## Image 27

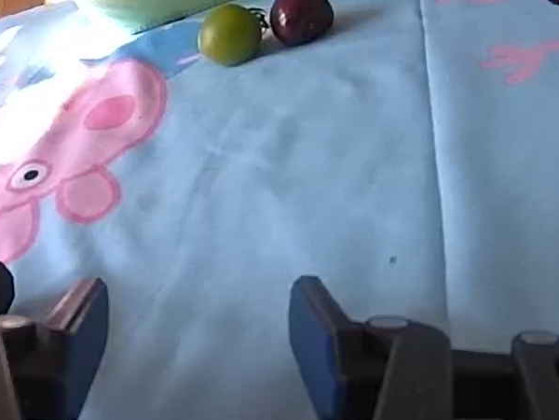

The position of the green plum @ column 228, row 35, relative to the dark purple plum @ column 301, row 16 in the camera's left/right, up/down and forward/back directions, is 34 mm left, 8 mm down and 6 mm forward.
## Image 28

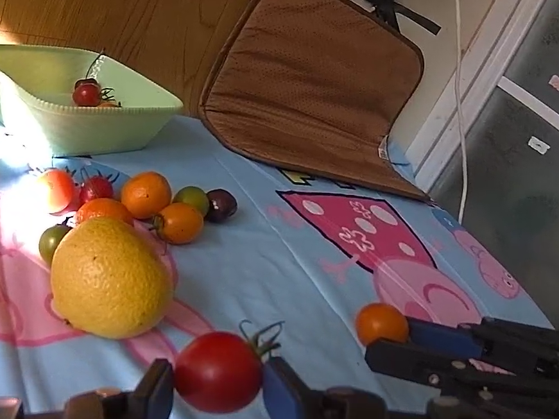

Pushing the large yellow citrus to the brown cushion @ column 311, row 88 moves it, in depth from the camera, farther
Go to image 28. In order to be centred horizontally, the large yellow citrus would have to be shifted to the right.
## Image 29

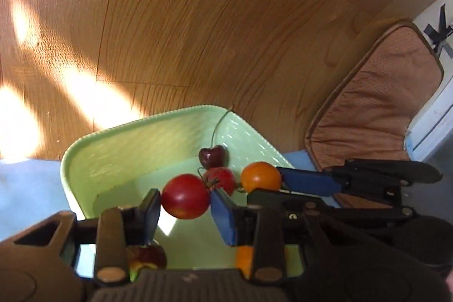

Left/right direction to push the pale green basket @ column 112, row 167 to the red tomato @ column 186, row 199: right.
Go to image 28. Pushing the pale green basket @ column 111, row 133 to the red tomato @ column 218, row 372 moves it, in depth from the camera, closer
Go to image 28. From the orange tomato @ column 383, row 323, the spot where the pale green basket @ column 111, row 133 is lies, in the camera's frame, 181 mm left, 143 mm up and 162 mm forward.
